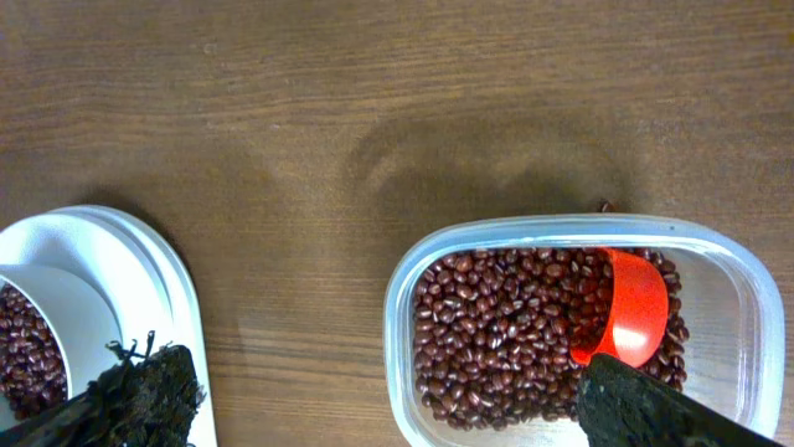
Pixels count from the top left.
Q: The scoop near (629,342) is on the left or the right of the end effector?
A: Easy: right.
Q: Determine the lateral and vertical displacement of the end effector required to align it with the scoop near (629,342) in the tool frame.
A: It's 4.0in to the right and 1.9in down in the gripper's frame.
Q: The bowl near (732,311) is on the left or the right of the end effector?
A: Easy: right.
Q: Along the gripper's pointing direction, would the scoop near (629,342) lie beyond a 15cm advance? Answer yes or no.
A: No
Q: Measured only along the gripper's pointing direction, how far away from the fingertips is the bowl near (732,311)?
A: The bowl near (732,311) is 3.0in ahead.
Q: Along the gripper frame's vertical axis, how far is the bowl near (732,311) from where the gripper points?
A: The up/down offset of the bowl near (732,311) from the tool axis, in the gripper's own frame, is 1.6in down.
